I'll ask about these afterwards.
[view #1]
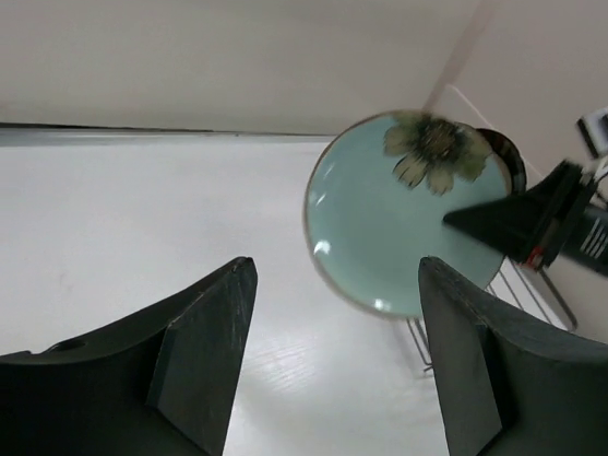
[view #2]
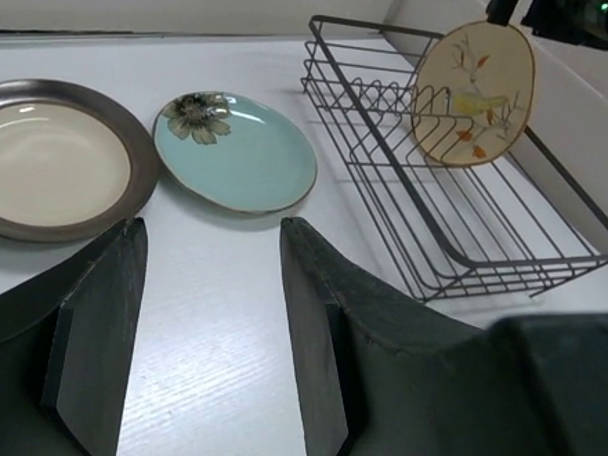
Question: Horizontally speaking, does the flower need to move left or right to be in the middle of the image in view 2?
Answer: Right.

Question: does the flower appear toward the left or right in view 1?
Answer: Right.

